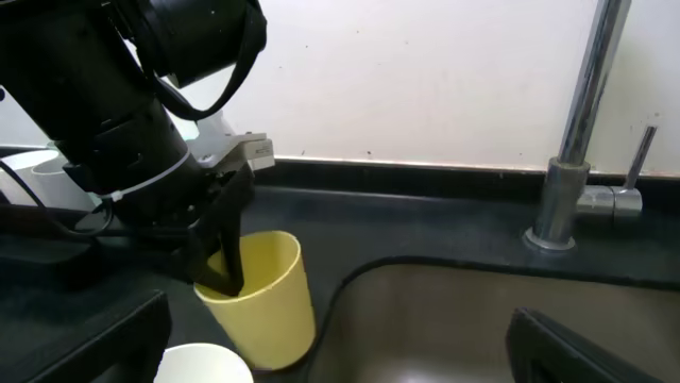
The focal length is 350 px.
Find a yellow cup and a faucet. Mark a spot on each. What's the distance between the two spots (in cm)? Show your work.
Yellow cup: at (267, 303), depth ~ 22.6 cm
Faucet: at (579, 139), depth ~ 35.3 cm
Difference across the image ~ 31.9 cm
Depth difference = 35.3 - 22.6 = 12.7 cm
Straight-line distance = sqrt(difference across the image**2 + depth difference**2) = sqrt(31.9**2 + 12.7**2) = 34.3 cm
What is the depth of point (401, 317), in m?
0.37
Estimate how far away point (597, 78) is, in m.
0.33
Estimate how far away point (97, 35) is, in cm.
16.2
